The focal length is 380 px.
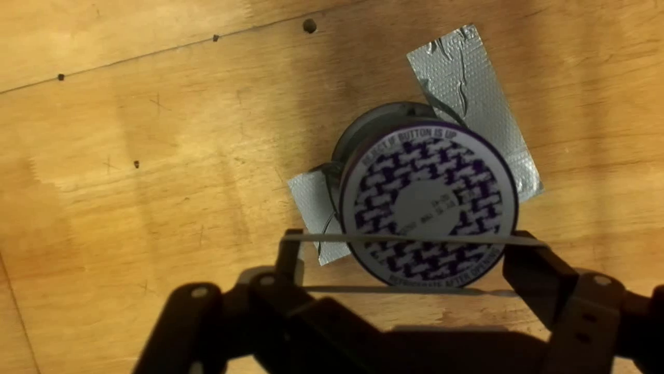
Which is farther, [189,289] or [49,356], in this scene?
[49,356]

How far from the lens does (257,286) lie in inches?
4.39

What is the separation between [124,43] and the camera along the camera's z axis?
0.286 metres

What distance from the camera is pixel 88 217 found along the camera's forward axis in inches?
12.16

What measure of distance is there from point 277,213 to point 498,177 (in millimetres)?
187

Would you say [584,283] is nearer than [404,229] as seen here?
Yes

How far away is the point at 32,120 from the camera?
11.92 inches

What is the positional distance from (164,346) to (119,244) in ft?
0.851

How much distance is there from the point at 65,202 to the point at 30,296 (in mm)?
92

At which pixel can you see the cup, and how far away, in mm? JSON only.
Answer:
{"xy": [429, 205], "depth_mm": 141}

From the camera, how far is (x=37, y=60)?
0.295 m

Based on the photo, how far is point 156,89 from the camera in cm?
28.8

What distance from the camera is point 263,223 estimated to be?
29.3cm

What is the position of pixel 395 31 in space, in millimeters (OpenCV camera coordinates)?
(43, -109, 264)

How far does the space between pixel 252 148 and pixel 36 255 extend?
0.685ft

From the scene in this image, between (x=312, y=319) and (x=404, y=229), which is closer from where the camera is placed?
(x=312, y=319)

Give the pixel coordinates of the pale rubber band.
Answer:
(415, 238)

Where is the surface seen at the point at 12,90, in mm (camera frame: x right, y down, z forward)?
(-254, -78, 301)

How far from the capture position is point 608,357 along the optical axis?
0.259ft
